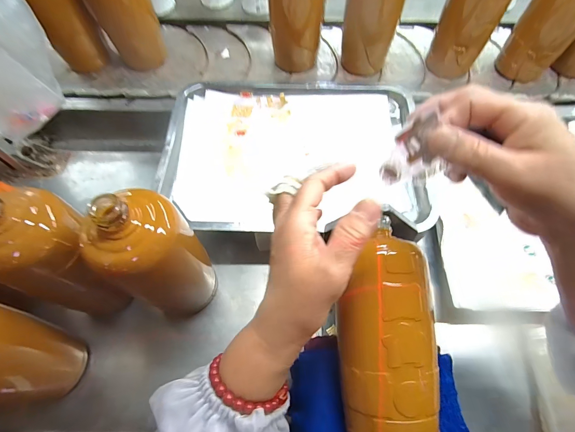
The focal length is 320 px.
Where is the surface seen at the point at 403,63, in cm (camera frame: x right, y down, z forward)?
(20.3, -26.5, 56.3)

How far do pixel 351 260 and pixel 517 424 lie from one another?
0.984 feet

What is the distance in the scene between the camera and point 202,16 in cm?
62.7

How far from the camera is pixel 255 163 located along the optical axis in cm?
43.3

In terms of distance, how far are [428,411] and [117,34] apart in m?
0.644

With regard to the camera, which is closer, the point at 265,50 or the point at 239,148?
the point at 239,148

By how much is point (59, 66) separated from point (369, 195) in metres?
0.596

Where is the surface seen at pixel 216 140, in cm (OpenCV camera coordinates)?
(-9.9, -10.5, 45.2)

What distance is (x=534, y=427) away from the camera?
30.9 centimetres

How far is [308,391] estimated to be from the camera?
29.2cm

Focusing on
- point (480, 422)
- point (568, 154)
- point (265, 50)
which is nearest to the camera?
point (568, 154)

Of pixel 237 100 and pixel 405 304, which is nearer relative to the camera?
pixel 405 304

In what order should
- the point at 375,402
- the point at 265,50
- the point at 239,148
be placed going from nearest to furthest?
the point at 375,402
the point at 239,148
the point at 265,50

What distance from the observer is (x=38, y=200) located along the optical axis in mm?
277

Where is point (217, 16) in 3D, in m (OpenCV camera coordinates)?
(-0.132, -0.377, 0.626)

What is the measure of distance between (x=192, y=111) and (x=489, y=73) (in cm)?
50.1

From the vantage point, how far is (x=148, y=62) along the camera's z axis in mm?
561

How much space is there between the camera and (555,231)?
20.3 cm

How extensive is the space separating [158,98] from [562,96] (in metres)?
0.656

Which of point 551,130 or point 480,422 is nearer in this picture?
point 551,130

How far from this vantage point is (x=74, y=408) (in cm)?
34.4

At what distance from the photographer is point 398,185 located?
0.405m

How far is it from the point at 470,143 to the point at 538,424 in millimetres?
316
